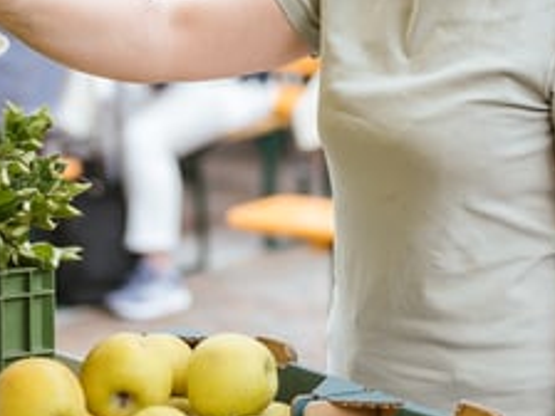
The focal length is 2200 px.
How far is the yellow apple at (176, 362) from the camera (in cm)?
287.1
